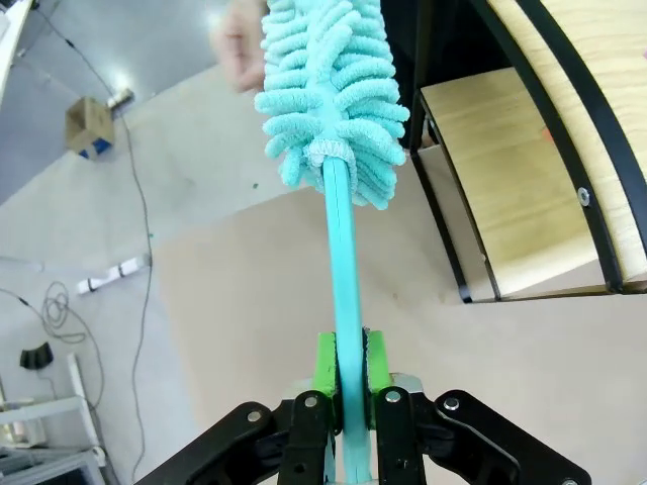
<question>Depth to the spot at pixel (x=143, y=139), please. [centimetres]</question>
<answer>Approximately 162 cm.</answer>
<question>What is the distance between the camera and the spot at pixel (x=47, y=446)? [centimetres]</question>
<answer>Depth: 150 cm.</answer>
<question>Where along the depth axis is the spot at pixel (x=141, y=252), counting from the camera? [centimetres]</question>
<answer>I'd say 152 cm.</answer>
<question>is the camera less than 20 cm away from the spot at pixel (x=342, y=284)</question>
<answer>Yes</answer>
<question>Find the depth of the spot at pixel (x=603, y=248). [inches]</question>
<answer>Roughly 4 in from the viewpoint.</answer>
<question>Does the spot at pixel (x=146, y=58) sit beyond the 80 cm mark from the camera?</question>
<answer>Yes</answer>
